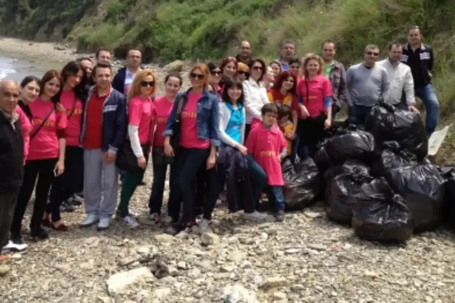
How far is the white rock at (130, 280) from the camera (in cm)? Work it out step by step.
Edges: (107, 289), (150, 270)
Real size ≈ 38.0 cm
Size in the image = √((150 − 107)² + (289 − 270)²) = 47 px
Focal length ≈ 500 px
Depth = focal length × real size / size in the image = 500 × 38.0 / 47 = 404.3 cm
